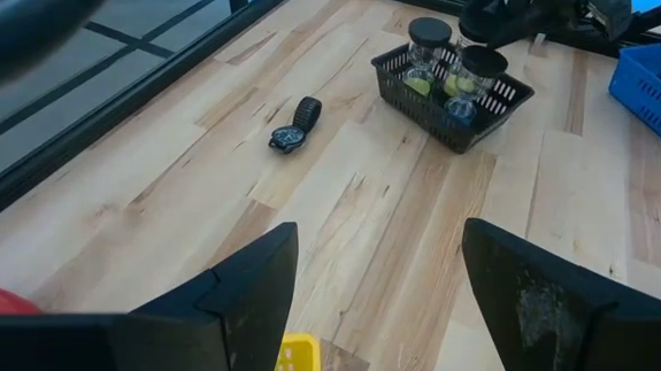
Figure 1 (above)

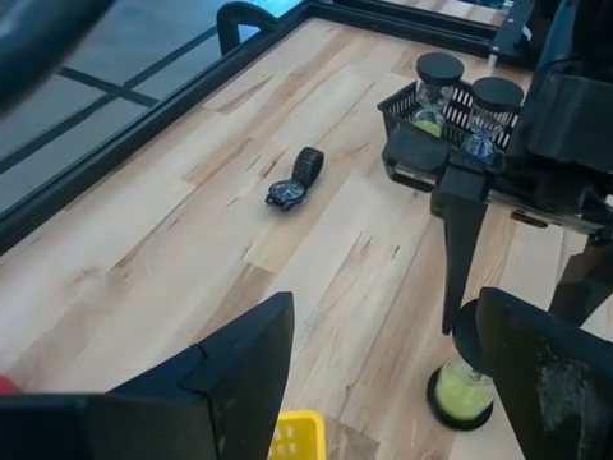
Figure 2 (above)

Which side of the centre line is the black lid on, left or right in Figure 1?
Right.
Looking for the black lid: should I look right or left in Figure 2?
Right.
